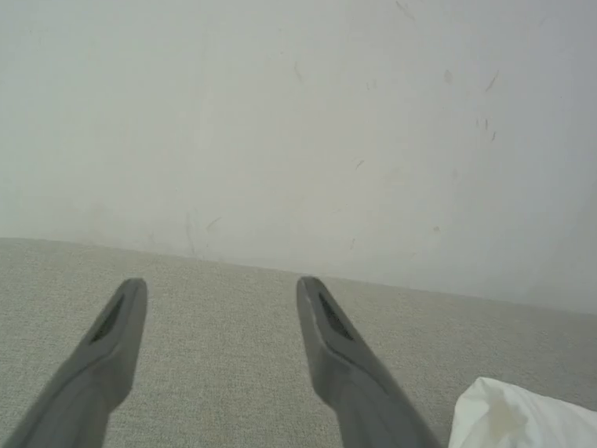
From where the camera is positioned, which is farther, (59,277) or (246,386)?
(59,277)

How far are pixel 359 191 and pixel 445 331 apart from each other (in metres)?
0.273

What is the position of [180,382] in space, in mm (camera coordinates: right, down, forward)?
(-85, 115, 265)

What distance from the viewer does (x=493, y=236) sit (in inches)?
26.90

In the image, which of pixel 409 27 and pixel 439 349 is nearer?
pixel 439 349

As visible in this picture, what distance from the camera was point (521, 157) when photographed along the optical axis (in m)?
0.625

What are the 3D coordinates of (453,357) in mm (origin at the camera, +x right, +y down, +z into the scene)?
(134, 117, 357)

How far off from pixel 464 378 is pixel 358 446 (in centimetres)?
30.3

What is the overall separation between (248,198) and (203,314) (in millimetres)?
279

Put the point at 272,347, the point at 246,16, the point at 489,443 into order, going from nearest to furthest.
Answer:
the point at 489,443 → the point at 272,347 → the point at 246,16

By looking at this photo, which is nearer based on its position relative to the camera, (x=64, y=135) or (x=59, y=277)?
(x=59, y=277)

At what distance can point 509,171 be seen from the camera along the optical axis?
633 millimetres

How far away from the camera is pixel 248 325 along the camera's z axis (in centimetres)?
34.0

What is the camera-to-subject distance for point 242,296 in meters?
0.383

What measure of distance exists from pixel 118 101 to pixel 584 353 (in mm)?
609

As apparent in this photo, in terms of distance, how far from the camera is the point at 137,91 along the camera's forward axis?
501 mm

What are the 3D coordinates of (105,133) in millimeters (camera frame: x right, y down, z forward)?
(-276, -130, 518)

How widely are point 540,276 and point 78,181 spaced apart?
791 mm

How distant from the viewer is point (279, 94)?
20.98 inches

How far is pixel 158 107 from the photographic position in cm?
51.5

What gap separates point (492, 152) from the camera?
2.020 feet

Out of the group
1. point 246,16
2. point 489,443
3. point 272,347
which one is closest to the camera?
point 489,443

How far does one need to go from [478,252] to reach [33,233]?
738 mm
